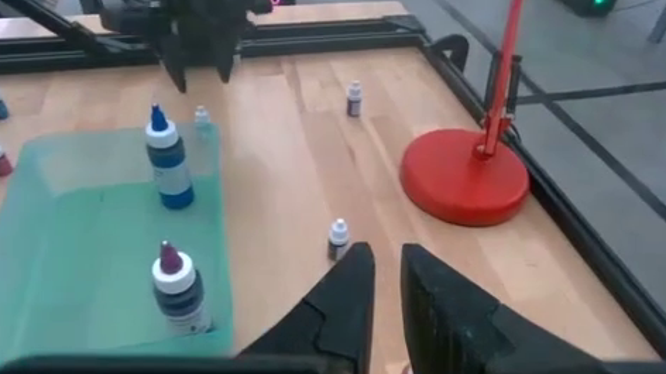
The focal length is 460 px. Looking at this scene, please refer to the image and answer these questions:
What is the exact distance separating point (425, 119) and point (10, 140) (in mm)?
523

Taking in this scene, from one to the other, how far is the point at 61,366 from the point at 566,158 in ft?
7.868

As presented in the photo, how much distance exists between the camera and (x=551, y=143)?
2228mm

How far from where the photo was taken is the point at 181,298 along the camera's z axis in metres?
0.328

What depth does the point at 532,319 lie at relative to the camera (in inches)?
16.14

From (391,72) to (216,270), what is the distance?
0.444m

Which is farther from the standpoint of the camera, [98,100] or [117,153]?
[98,100]

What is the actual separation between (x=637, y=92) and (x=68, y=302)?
3105 mm

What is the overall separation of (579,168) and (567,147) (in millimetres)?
159

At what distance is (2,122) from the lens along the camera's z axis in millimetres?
578

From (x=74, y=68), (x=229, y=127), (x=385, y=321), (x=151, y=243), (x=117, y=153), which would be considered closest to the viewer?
(x=385, y=321)

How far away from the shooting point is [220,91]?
0.662m

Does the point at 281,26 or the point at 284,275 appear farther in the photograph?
the point at 281,26

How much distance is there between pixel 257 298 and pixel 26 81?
500 millimetres

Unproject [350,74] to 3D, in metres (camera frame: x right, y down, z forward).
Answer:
(0.028, -0.175, 0.718)

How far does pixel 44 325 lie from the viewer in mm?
381

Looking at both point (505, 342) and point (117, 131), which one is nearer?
point (505, 342)

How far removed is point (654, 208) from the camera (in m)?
1.926

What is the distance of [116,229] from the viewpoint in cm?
46.2

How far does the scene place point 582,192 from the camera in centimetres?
197.6

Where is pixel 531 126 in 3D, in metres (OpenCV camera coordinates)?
(1.009, -0.308, 2.322)

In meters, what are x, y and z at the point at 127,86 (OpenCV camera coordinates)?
(-0.290, -0.141, 0.656)

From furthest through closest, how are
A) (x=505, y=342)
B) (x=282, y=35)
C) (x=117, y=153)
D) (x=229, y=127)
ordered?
(x=282, y=35) > (x=229, y=127) > (x=117, y=153) > (x=505, y=342)
